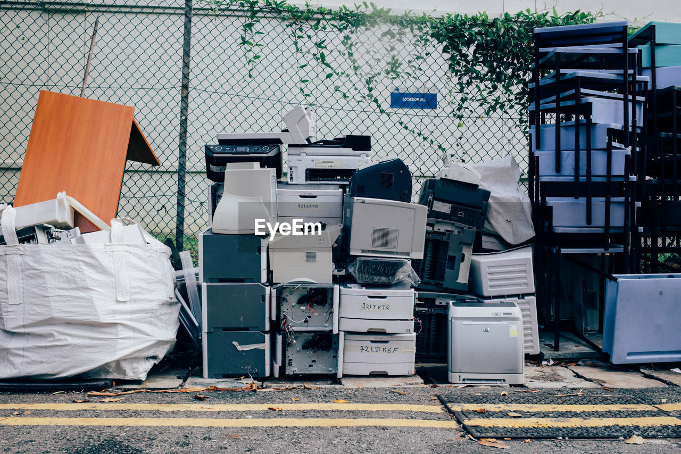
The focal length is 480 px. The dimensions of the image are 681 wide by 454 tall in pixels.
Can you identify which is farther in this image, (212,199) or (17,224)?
(212,199)

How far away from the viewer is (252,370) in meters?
3.21

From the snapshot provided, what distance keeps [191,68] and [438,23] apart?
3.06 m

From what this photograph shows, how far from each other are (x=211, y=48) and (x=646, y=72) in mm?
4504

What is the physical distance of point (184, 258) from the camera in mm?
3604

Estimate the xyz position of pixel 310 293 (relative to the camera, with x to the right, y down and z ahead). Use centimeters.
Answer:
(-20, 46, 332)

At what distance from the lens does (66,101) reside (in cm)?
363

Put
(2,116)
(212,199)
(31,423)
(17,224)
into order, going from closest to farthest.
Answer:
(31,423), (17,224), (212,199), (2,116)

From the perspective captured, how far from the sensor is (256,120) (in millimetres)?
5566

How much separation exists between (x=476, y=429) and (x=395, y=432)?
1.35 feet

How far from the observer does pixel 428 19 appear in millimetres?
4598

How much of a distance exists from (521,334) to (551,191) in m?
1.31

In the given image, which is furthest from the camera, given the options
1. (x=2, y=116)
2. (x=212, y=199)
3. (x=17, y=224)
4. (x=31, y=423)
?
(x=2, y=116)

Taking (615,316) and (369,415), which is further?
(615,316)

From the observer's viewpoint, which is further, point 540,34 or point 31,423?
point 540,34

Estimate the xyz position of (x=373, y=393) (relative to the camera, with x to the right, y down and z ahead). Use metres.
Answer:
(0.20, 1.02, 2.96)

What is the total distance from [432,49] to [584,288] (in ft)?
8.88

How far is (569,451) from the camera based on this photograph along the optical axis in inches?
87.9

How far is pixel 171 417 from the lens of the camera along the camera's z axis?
2498 millimetres

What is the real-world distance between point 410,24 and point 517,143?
186 cm

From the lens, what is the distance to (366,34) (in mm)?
4637

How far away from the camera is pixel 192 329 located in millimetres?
3533

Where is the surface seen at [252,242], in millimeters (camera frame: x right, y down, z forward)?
(-587, 103, 3213)
